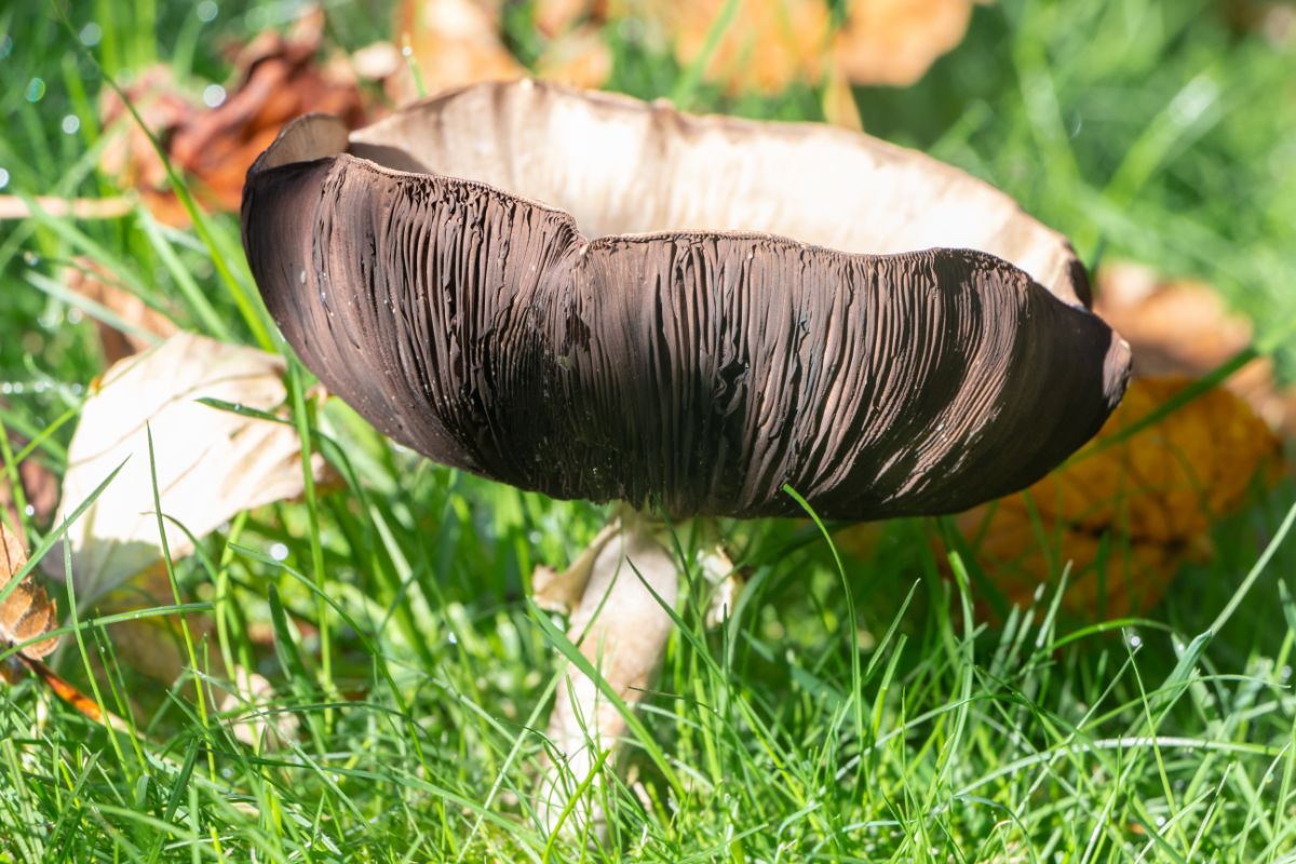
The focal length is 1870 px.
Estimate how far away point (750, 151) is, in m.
0.247
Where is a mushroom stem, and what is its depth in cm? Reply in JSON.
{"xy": [615, 656], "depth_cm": 22.5}
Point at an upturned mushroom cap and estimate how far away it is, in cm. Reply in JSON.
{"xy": [676, 302], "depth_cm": 18.1}
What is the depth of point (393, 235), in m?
0.182
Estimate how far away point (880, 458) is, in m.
0.196
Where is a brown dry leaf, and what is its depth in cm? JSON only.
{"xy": [1126, 502], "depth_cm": 27.4}
